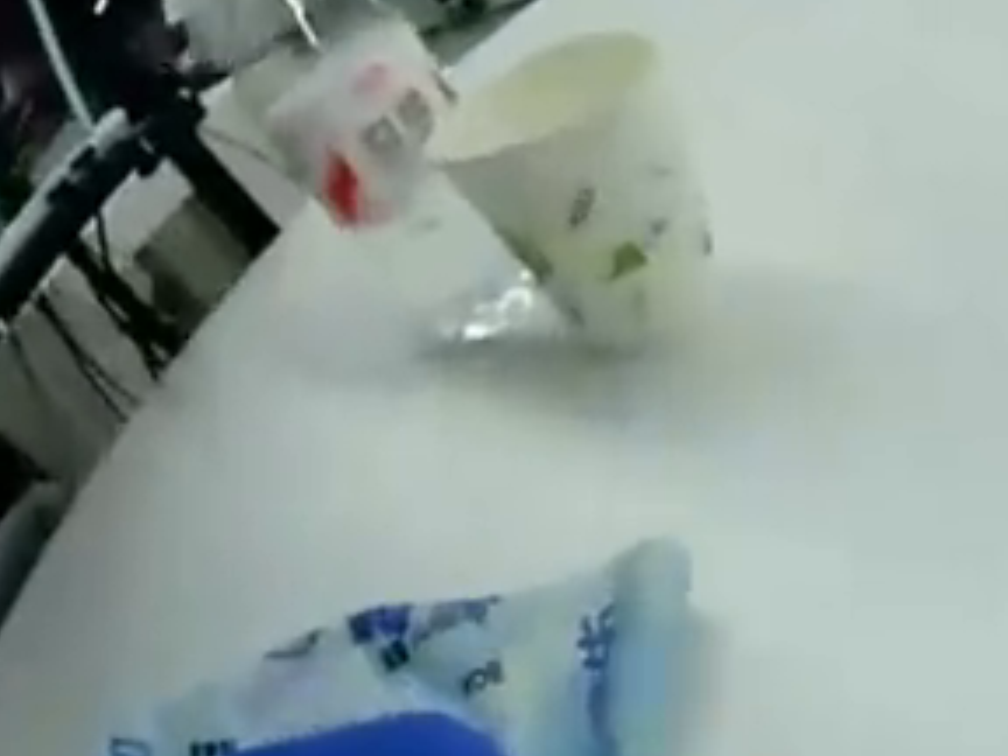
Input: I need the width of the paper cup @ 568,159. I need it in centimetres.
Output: Approx. 5.5 centimetres
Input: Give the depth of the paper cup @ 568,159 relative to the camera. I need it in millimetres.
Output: Approx. 170 millimetres
